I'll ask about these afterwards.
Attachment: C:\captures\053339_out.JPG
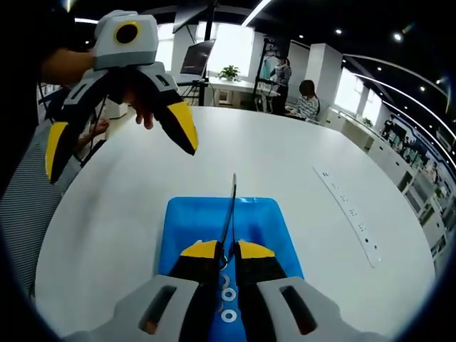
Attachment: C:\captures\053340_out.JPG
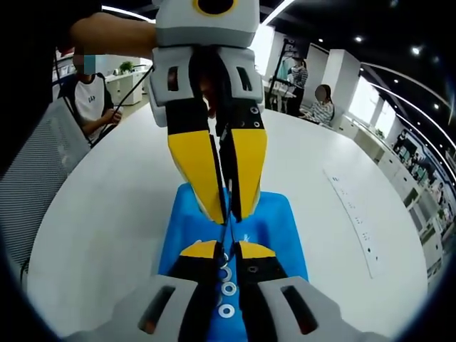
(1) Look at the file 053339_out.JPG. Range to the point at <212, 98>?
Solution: Somewhere near 2.537 meters.
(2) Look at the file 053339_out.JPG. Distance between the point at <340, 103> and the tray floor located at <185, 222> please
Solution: Looks like 5.256 meters.
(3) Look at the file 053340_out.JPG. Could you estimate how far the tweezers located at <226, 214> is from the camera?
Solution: 0.074 meters, roughly.
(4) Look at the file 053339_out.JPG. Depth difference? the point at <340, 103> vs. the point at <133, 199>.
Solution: 3.134 meters, approximately.
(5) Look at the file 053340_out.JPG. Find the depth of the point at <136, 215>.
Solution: Its depth is about 0.164 meters.
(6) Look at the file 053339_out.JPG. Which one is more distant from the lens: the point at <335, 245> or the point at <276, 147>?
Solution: The point at <276, 147> is the more distant one.
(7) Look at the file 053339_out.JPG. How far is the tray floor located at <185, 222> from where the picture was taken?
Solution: I'd estimate 0.169 meters.
